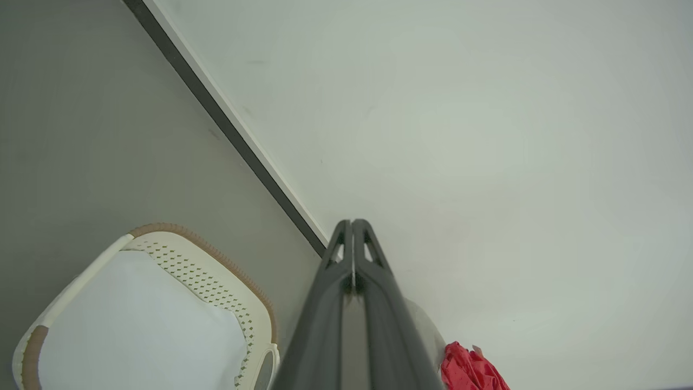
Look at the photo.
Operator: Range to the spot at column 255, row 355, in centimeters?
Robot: approx. 45.3cm
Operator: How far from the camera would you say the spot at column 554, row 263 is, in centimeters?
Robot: approx. 80.2cm
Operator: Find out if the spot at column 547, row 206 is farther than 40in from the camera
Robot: no
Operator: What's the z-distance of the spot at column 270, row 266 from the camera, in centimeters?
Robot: approx. 71.8cm
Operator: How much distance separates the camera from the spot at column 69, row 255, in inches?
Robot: approx. 14.2in
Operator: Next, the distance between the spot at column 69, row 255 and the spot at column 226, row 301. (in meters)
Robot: approx. 0.237m
